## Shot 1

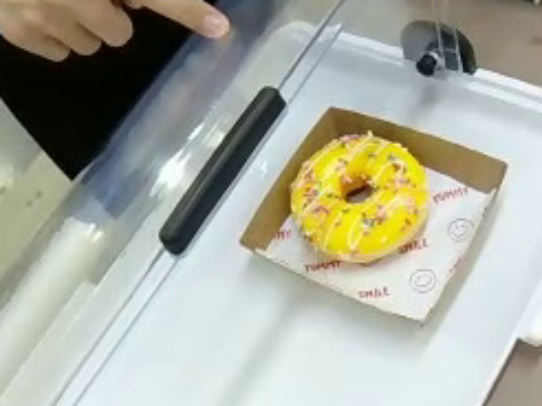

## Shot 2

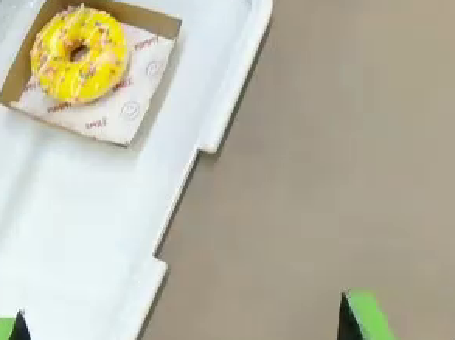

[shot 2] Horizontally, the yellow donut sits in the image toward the left.
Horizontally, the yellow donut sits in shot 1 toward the right.
